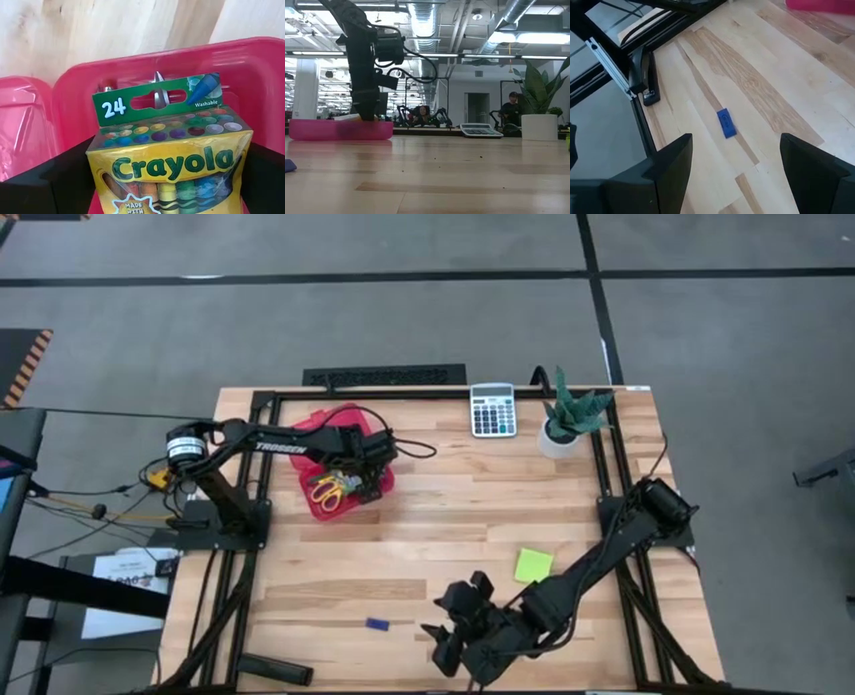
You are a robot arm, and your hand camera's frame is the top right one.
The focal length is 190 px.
Looking down the gripper's axis, the fingertips are behind the tiny blue rectangular eraser seen at [727, 123] by 19.2 cm.
